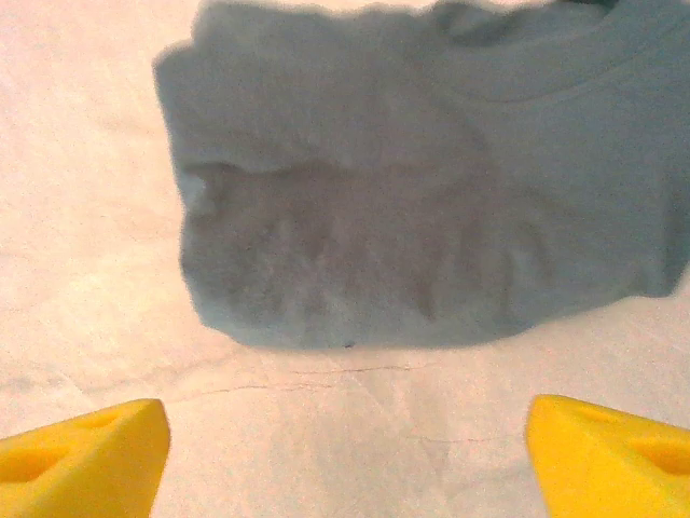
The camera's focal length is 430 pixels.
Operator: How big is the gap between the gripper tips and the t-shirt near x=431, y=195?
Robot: 109 mm
